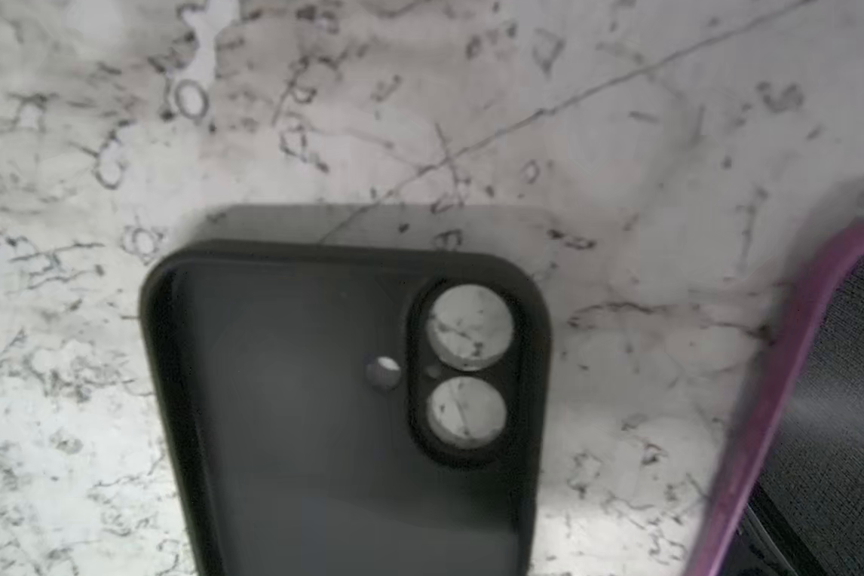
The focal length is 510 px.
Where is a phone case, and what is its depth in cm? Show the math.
Position in the image: (343, 529)
Edges: (183, 511), (534, 529)
Span in pixels = √((534 − 183)² + (529 − 511)²) = 351 px
Physical span ≈ 7.9 cm
Depth = focal length × physical span / span in pixels = 510 × 7.9 / 351 = 11.5 cm
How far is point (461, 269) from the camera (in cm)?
9.1
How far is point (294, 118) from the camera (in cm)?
8.5
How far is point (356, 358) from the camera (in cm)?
10.0
